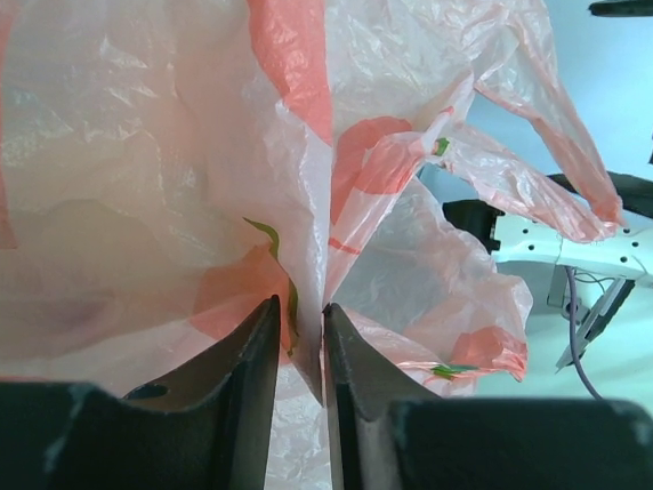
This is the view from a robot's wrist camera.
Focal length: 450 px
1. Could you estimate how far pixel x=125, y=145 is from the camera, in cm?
16.7 cm
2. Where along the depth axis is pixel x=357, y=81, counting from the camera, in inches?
8.3 in
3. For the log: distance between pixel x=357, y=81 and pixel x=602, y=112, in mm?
685 mm
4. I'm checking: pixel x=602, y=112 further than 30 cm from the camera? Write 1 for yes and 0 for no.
1
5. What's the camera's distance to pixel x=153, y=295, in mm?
182 mm
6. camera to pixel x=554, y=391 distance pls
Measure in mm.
1118 mm
